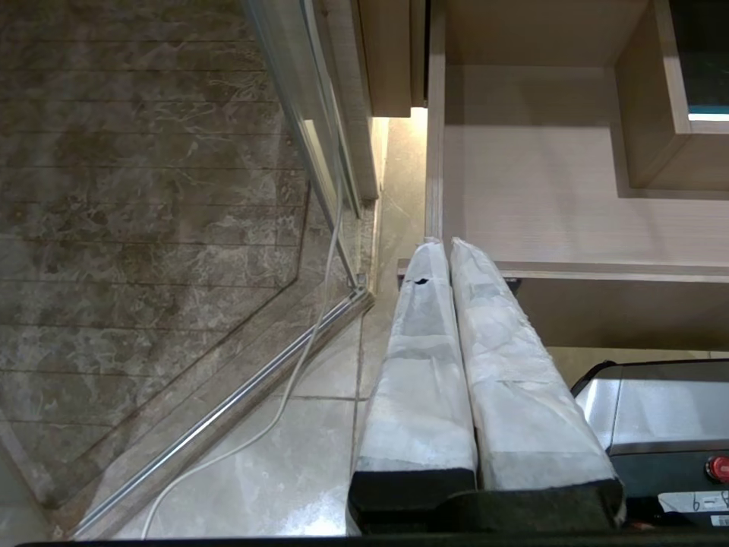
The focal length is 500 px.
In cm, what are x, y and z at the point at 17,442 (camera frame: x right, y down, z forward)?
(-53.6, 26.2, 79.4)

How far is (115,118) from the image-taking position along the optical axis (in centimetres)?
103.9

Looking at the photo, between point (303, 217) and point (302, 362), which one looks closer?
point (302, 362)

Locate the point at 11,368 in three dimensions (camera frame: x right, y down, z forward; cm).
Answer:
(-57.4, 15.5, 83.8)

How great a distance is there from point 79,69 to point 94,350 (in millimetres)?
636

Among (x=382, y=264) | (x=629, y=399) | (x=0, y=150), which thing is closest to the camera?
(x=629, y=399)

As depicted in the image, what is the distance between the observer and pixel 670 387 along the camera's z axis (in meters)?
0.54

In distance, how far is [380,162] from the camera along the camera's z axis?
0.90 metres

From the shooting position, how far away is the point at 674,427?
52.3 cm

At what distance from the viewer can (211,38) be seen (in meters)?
1.09

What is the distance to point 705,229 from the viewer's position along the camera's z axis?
23.33 inches

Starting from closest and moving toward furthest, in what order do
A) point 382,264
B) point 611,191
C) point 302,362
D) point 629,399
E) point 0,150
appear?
point 629,399 < point 611,191 < point 302,362 < point 382,264 < point 0,150

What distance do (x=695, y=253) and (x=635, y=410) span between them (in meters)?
0.21

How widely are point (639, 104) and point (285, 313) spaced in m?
0.61

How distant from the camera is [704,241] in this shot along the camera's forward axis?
0.59 meters

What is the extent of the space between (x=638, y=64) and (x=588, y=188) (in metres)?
0.16

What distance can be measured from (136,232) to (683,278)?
2.850 feet

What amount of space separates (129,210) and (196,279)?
201mm

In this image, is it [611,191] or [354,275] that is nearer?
[611,191]

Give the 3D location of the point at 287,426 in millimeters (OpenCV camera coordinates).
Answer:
(-125, 246, 794)

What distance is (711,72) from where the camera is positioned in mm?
724

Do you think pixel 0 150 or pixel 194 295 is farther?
pixel 0 150

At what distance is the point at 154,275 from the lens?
88.7 centimetres
